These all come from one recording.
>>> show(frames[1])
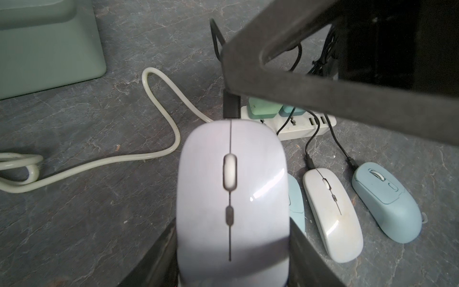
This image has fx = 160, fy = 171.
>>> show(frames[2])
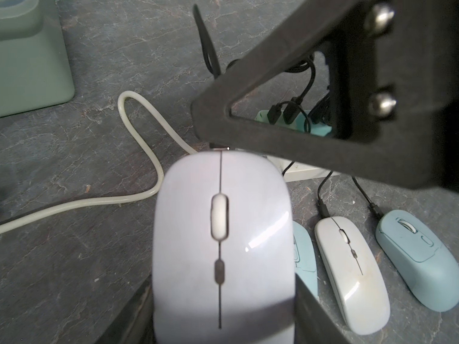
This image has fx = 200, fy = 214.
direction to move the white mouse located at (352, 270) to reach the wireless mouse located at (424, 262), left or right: right
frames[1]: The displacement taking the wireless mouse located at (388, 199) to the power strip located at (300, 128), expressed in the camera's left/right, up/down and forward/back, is 0.11 m left, 0.09 m up and 0.02 m forward.
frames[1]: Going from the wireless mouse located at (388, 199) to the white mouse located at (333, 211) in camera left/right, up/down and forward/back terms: 0.08 m left, 0.01 m down and 0.01 m back.
